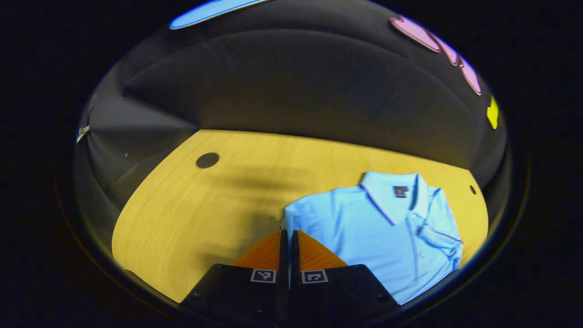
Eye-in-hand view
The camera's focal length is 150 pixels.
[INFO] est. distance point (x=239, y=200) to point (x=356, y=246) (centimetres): 17.7
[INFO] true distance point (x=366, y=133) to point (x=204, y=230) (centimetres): 35.1
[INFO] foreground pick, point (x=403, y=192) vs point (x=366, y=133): point (x=403, y=192)
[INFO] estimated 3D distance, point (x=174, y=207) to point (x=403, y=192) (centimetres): 39.4
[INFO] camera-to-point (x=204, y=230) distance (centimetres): 15.1
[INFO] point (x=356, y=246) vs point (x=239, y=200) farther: point (x=239, y=200)
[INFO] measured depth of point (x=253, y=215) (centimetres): 18.1
